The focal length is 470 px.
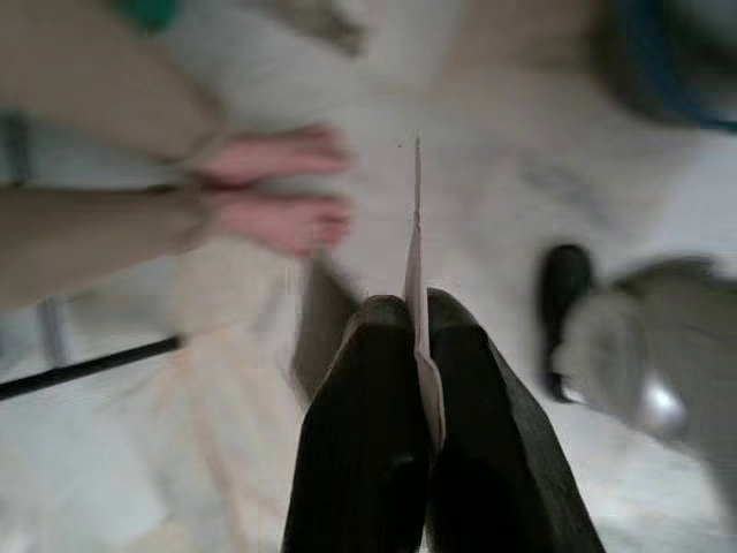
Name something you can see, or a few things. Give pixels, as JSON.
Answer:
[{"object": "thin paper scrap", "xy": [415, 247]}]

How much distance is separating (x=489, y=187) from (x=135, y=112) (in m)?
0.41

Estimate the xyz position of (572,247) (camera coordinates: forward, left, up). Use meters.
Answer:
(0.583, -0.249, 0.039)

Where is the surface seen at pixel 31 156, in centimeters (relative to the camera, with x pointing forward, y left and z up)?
(83.2, 60.6, 21.8)

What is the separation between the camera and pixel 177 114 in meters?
0.45

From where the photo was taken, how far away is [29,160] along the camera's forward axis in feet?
2.74

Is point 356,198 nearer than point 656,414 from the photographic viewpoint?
No

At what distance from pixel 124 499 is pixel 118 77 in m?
0.78

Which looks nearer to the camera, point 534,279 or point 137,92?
point 137,92

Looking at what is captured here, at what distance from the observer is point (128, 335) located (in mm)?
811

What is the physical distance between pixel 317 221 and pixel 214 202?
5.26 inches

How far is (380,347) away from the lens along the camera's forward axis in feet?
0.22

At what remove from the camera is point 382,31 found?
0.64 metres

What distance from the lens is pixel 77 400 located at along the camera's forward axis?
0.85 metres

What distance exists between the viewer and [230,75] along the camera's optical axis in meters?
0.77

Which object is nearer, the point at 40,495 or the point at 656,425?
the point at 656,425

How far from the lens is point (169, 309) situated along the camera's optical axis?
78.0 cm

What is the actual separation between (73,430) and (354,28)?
0.84 metres
